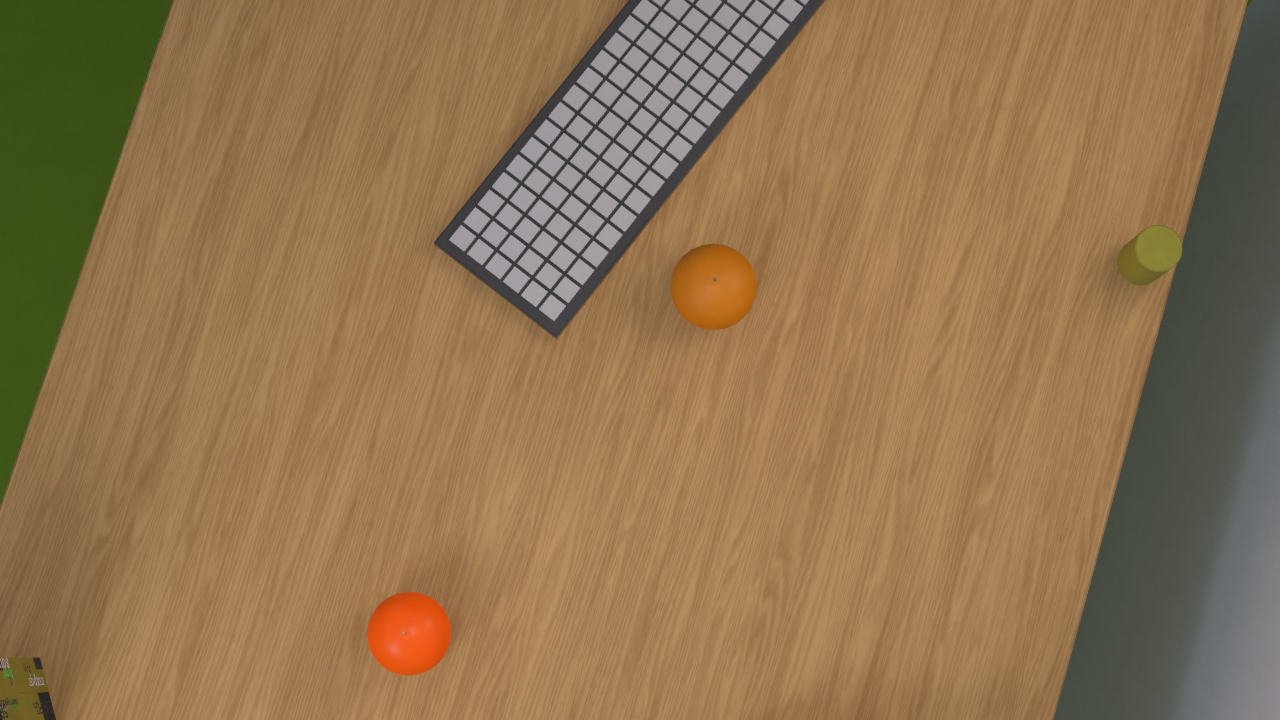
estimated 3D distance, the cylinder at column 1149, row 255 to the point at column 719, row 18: 0.41 metres
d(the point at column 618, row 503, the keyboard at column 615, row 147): 0.30 metres
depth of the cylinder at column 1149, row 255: 1.71 metres
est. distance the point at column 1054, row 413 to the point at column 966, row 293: 0.12 metres
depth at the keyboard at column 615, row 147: 1.77 metres
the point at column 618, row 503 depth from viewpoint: 1.75 metres
